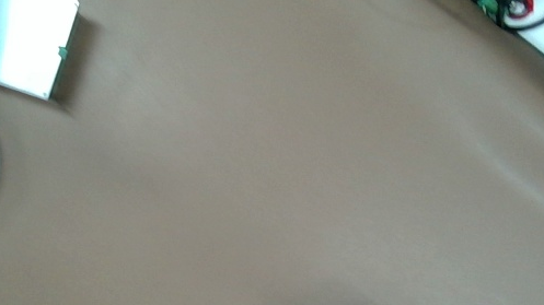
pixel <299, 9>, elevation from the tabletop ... 0 millimetres
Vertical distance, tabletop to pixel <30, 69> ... 34 millimetres
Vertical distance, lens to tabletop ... 433 millimetres
